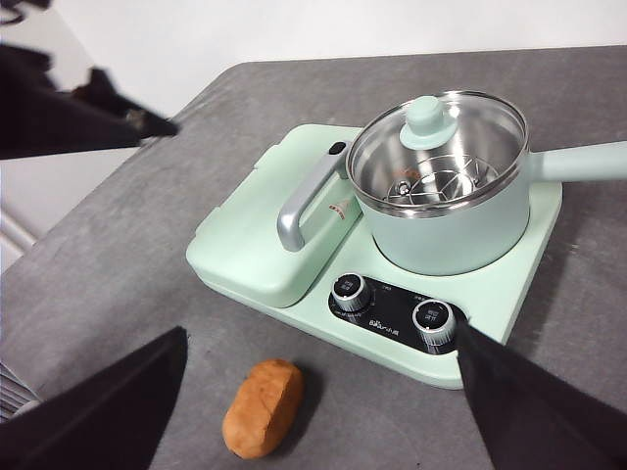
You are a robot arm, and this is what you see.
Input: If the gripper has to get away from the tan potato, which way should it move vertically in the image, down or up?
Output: Up.
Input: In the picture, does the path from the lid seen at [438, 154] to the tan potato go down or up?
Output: Down.
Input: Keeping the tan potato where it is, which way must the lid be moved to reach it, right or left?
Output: Left.
